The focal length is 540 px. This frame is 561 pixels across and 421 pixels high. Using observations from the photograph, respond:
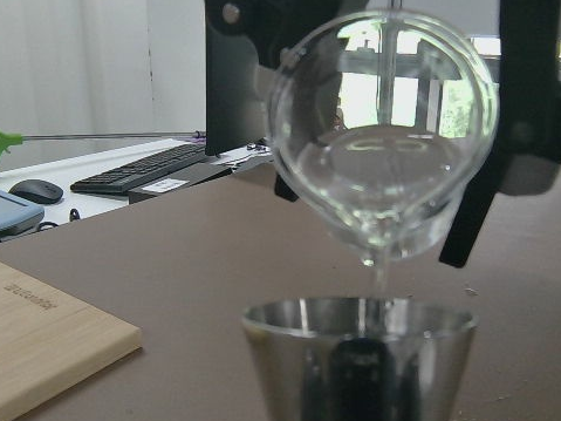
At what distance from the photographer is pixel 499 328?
47.0 centimetres

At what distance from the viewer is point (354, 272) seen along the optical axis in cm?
57.9

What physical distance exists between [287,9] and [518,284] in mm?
497

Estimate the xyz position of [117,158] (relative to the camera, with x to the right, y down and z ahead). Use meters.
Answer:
(-0.436, -0.138, 1.482)

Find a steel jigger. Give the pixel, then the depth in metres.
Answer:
(360, 381), 0.097 metres

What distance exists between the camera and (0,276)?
20.77 inches

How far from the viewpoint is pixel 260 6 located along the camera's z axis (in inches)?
5.44

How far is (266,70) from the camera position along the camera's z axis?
0.145m

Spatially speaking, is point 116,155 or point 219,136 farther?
point 116,155

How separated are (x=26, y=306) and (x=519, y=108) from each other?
0.458 meters

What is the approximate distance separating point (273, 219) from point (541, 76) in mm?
622

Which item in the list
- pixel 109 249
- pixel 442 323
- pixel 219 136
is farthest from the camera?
pixel 219 136

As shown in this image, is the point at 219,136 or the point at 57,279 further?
the point at 219,136

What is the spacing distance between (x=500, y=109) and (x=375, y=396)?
0.222 ft

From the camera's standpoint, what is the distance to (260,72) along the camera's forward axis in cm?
14.9

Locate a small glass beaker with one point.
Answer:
(383, 130)

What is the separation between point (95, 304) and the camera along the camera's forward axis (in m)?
0.512

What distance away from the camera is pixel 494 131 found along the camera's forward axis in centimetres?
12.1

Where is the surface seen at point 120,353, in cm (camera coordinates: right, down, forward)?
(-12.4, 11.1, 42.5)
